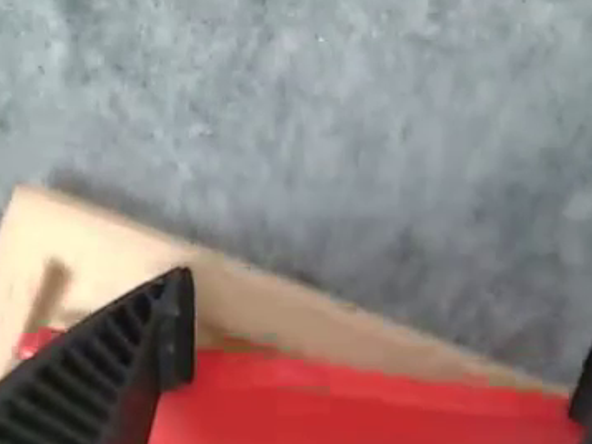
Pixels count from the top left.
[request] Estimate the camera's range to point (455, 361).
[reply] I'd say 12.6cm.
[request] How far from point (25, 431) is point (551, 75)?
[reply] Somewhere around 9.8cm.
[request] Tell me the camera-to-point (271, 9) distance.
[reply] About 12.6cm from the camera.
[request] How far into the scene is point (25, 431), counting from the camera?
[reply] 8.8cm, roughly.
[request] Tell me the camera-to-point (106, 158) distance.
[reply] That's 12.7cm.
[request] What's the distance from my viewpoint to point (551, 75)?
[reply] It's 12.8cm away.
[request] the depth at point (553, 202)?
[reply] About 13.0cm from the camera.
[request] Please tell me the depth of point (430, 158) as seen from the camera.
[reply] I'd say 12.9cm.
